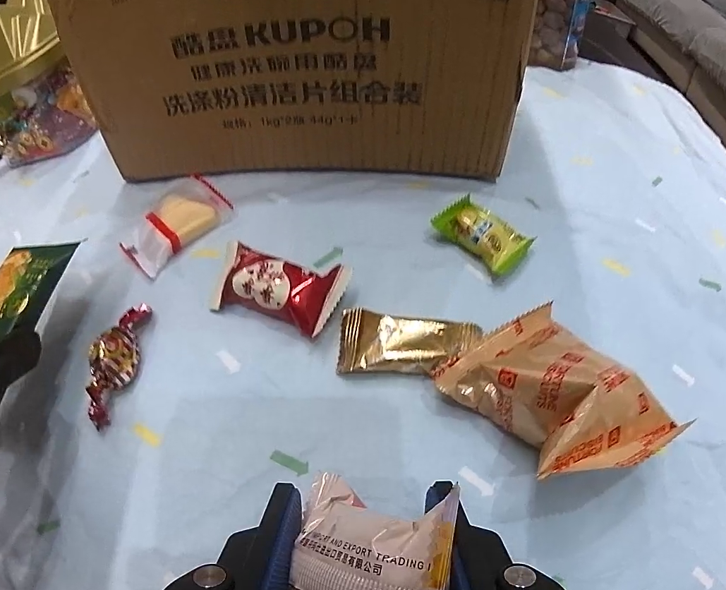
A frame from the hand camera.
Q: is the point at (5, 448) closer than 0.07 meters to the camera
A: Nope.
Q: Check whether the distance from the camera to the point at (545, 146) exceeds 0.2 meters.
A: Yep.
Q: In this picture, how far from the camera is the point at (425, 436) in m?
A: Around 0.153 meters.
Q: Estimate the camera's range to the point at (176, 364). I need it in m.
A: Around 0.175 meters.
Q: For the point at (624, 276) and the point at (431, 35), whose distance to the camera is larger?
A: The point at (624, 276).
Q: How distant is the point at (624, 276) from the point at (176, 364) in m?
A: Around 0.219 meters.
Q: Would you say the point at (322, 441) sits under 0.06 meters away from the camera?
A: Nope.
